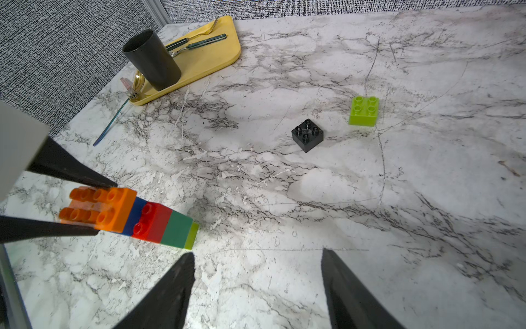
Which lateral direction decreases the gripper's distance from the lime brick at (364, 106)? Right.
quick one: gripper goes right, does it move away from the black lego brick at (307, 134)? No.
In this image, which way should the gripper move vertically to get farther from the lime brick at (364, 106)? Answer up or down. Down.
